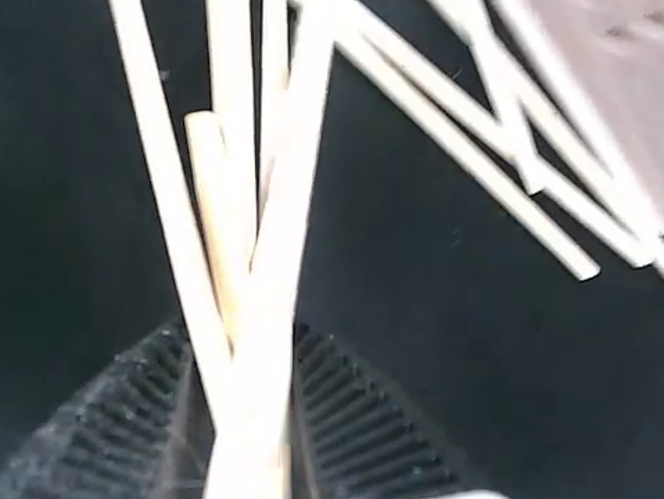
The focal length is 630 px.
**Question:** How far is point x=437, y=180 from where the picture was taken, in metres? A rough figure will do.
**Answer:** Approximately 0.23 metres.

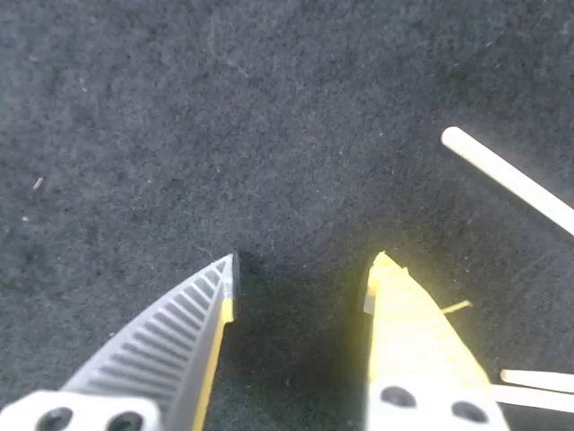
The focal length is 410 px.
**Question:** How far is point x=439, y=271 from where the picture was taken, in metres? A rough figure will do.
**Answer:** Approximately 0.13 metres.

